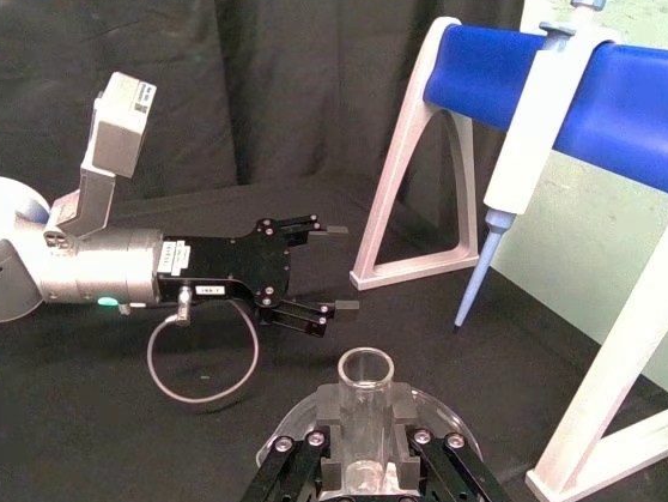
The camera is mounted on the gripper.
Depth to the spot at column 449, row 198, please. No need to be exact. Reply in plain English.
93cm, roughly.
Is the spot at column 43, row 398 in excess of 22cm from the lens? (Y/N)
Y.
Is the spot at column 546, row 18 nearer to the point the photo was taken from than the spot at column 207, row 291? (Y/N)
N.
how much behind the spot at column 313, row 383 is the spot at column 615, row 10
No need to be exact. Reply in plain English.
It's 25cm farther away.
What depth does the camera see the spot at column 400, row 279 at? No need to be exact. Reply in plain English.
Its depth is about 55cm.
